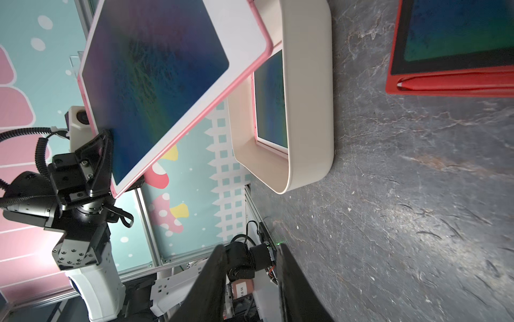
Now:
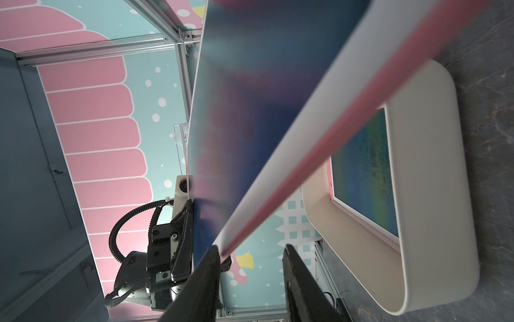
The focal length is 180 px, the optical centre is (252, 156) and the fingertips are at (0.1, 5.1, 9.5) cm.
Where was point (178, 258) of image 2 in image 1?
[97, 178]
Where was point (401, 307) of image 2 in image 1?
[286, 186]
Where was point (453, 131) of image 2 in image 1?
[326, 54]
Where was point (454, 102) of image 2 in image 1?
[329, 31]
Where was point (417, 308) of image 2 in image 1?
[296, 187]
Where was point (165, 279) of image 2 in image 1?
[81, 197]
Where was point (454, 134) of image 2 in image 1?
[327, 56]
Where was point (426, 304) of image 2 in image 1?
[302, 183]
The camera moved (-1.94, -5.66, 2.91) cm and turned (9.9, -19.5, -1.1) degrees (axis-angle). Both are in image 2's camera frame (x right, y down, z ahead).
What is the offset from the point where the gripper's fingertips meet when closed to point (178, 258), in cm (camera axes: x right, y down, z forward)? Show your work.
Same point in image 1: (97, 178)
Lens distortion: small, but non-square pixels can throw off triangulation
Depth ≈ 20.5 cm
Right of the camera ≈ -8.5 cm
Down from the camera ≈ 10.9 cm
From the fingertips = (right, down, depth) - fingertips = (-8.5, 10.9, 20.5) - (0.1, 5.1, 9.5) = (-8.6, 5.8, 11.0) cm
Is that point where the fingertips would close? no
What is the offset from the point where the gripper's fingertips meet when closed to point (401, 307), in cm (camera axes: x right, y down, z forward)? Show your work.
Same point in image 1: (286, 186)
Lens distortion: small, but non-square pixels can throw off triangulation
Depth ≈ 17.1 cm
Right of the camera ≈ 14.2 cm
Down from the camera ≈ 13.4 cm
From the fingertips = (right, down, depth) - fingertips = (14.2, 13.4, 17.1) - (0.1, 5.1, 9.5) = (14.1, 8.3, 7.6) cm
Is that point where the fingertips would close? no
